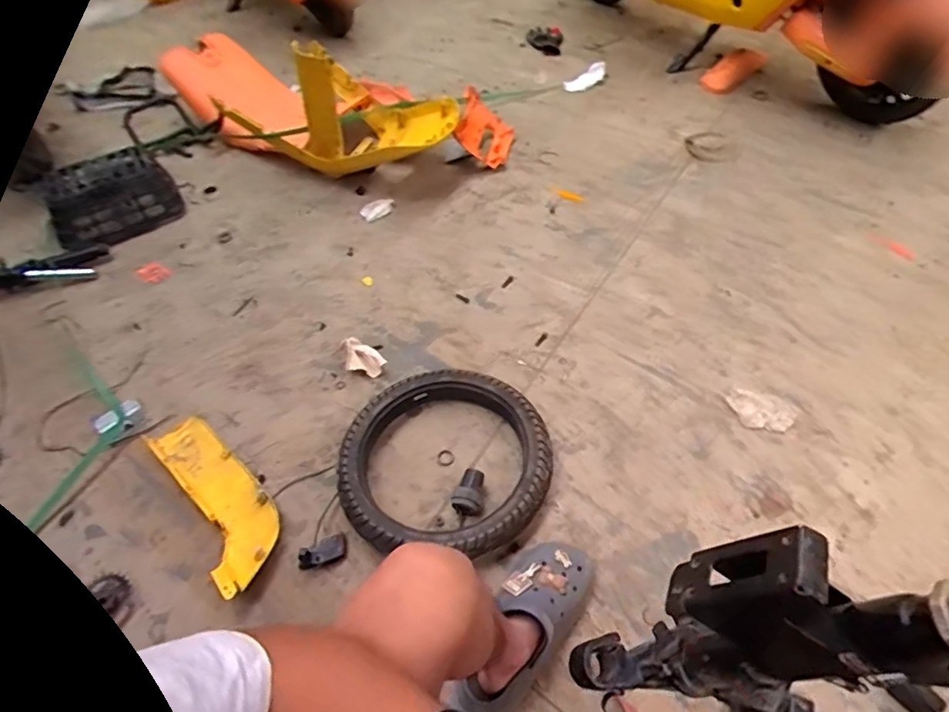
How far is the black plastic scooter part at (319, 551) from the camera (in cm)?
92.0
